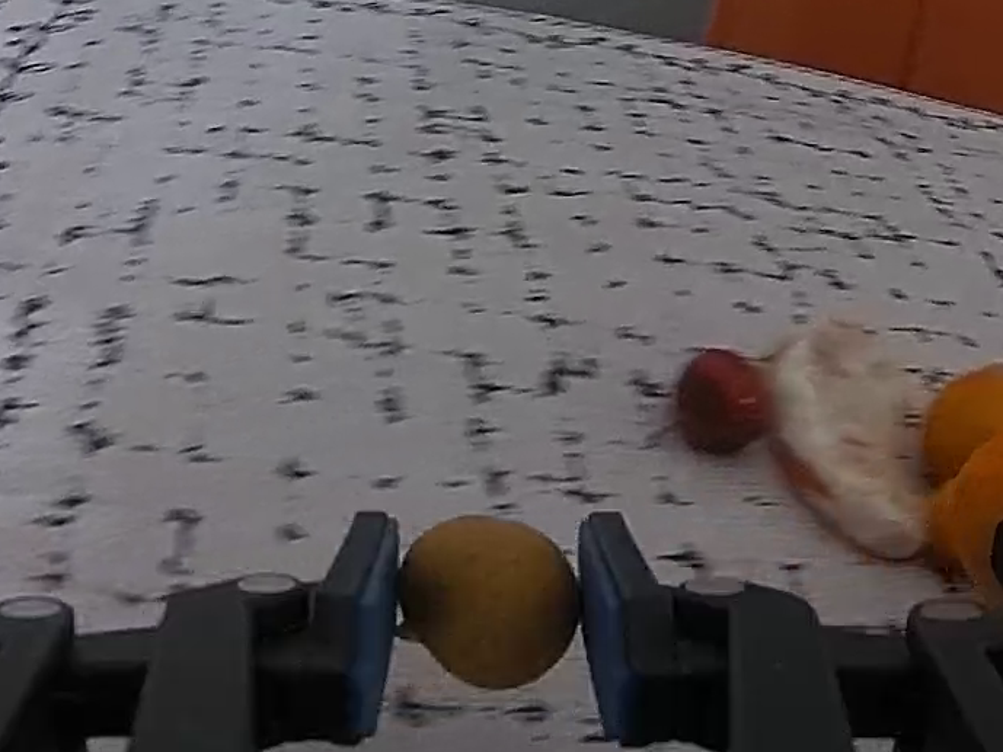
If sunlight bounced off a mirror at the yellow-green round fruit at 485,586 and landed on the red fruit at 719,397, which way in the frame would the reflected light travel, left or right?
right

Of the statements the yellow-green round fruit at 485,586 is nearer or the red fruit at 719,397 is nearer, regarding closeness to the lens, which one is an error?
the red fruit is nearer

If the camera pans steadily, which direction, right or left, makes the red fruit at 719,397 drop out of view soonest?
left

